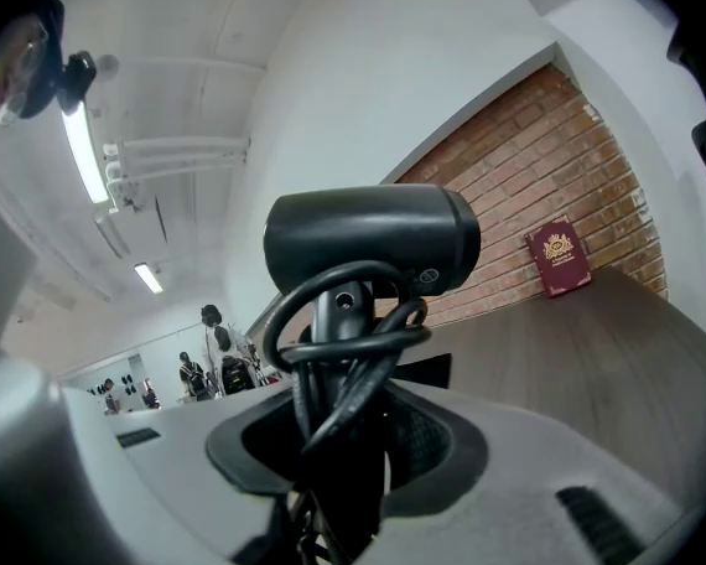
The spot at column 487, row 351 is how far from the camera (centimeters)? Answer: Approximately 44.2cm.
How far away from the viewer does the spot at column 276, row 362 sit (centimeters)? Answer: Depth: 8.6cm.
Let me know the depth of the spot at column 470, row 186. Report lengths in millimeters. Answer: I'd say 613mm.
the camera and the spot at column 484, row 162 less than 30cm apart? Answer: No.
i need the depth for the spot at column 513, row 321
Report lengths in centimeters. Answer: I'd estimate 49.3cm.
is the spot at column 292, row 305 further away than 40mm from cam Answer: Yes.
